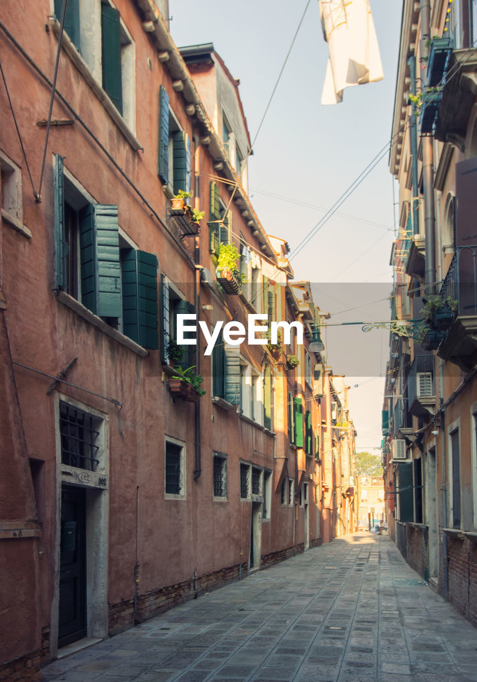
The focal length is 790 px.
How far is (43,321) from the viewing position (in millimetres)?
7790

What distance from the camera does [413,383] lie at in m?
17.0

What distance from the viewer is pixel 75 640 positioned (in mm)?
8940

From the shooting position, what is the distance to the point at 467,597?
36.2 ft

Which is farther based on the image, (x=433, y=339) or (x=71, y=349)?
(x=433, y=339)

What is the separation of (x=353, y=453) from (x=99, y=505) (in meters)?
67.3

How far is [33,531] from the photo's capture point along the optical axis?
623cm

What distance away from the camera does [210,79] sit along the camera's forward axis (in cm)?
1741

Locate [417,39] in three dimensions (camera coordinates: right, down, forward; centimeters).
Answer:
(401, -676, 1773)

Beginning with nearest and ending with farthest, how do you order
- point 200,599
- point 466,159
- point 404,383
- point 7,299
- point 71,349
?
1. point 7,299
2. point 71,349
3. point 466,159
4. point 200,599
5. point 404,383

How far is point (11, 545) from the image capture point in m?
5.91

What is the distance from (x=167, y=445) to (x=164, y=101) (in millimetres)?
5530

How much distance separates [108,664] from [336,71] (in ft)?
24.1

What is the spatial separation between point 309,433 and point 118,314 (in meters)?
22.8

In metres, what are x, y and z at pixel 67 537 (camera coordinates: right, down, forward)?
(-1.86, 2.13, 8.66)

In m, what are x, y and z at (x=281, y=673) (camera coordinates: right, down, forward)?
(0.40, 3.10, 7.45)

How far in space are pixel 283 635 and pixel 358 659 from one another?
1.72 metres

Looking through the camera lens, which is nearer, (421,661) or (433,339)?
(421,661)

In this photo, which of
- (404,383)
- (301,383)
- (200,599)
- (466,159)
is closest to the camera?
(466,159)

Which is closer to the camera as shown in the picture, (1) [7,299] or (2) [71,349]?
(1) [7,299]

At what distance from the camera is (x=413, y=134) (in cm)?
1703

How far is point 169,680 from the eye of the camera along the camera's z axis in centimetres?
720

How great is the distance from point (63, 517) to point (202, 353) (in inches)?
260
